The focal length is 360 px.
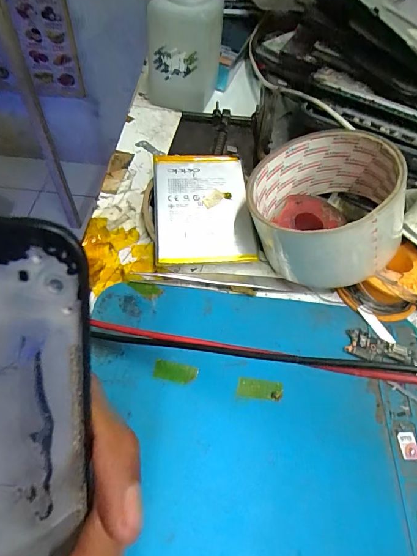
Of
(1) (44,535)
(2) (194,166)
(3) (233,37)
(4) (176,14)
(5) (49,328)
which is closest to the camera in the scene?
(5) (49,328)

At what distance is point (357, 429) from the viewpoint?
0.190m

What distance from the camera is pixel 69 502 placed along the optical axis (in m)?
0.106

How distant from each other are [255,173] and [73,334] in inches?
6.60

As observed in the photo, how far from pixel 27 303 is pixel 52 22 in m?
1.490

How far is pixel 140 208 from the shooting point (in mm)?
255

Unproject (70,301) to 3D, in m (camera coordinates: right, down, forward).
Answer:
(-0.029, 0.005, 0.075)

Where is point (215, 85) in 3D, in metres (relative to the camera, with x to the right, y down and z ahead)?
(0.007, -0.192, 0.352)

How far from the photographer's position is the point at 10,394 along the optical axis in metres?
0.085

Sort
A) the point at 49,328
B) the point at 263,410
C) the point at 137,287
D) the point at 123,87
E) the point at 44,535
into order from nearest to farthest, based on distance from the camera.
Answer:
the point at 49,328, the point at 44,535, the point at 263,410, the point at 137,287, the point at 123,87

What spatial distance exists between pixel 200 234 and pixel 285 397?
0.353 ft

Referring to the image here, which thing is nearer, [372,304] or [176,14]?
[372,304]

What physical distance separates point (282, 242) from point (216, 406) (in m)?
0.094

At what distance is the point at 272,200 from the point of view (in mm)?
240

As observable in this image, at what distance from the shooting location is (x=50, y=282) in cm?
7.3

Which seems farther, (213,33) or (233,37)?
(233,37)

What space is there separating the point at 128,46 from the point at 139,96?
678mm

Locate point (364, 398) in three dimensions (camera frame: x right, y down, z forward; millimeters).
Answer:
(83, 64, 197)

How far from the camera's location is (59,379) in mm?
84

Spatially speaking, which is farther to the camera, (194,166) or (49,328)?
(194,166)

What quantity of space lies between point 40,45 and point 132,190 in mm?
1371

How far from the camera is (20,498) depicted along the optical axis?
102 mm

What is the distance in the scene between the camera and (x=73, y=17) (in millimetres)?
1102
